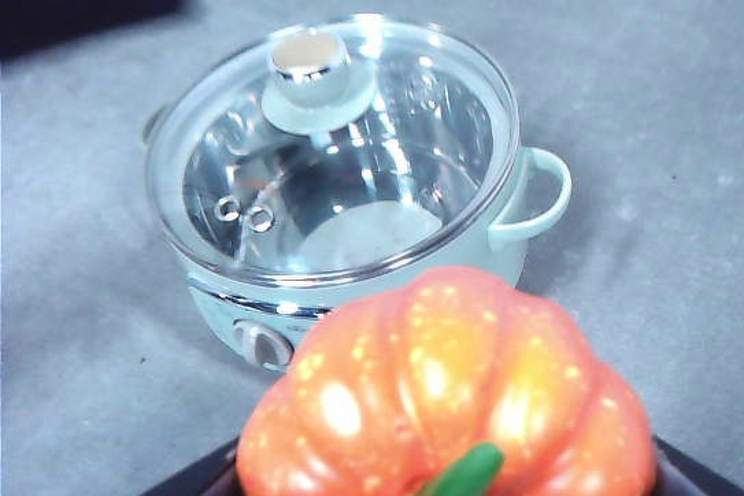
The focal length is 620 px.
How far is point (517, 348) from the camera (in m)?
0.10
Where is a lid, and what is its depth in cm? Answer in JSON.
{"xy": [339, 150], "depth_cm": 50.1}
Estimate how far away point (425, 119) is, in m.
0.47
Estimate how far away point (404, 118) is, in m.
0.48
